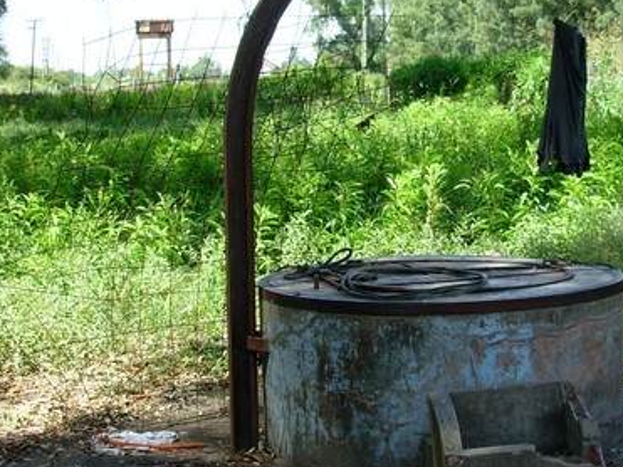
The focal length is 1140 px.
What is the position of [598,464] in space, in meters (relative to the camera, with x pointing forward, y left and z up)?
(4.64, -1.19, -0.96)

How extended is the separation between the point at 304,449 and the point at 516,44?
159 ft

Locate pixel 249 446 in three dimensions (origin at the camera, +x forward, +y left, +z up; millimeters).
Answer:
(5838, 312, -1077)

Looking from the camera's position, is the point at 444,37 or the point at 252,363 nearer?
the point at 252,363

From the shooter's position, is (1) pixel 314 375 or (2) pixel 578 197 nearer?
(1) pixel 314 375

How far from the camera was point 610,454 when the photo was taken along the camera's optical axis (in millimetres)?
5548

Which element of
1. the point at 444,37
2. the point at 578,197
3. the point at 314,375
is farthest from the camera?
the point at 444,37

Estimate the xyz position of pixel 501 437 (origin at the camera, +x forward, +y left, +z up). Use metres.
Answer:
(5.11, -0.86, -0.92)

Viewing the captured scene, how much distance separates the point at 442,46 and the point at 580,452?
2372 inches

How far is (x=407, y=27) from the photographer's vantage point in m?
70.6

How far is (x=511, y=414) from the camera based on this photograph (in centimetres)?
511

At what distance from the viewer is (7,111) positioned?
886 inches

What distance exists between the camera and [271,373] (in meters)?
5.78

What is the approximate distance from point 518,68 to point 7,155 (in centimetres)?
904

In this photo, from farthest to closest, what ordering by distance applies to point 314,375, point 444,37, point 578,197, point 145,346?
point 444,37 → point 578,197 → point 145,346 → point 314,375

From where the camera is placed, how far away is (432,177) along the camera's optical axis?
32.0 feet

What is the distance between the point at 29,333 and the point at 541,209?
15.0ft

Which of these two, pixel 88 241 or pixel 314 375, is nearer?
pixel 314 375

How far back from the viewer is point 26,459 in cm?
594

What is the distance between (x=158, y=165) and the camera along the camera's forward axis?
439 inches

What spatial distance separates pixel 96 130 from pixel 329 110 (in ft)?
8.75

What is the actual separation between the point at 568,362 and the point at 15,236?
18.5 feet

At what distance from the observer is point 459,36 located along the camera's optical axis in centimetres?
6203
